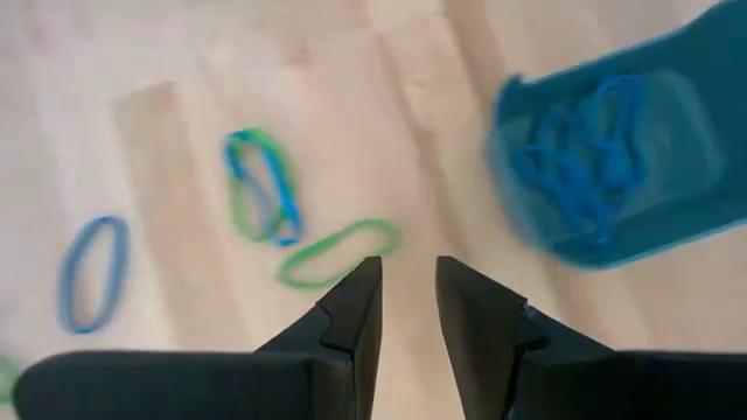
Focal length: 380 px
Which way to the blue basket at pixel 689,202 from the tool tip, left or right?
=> Right
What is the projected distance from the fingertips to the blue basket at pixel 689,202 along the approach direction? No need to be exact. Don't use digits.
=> Four inches
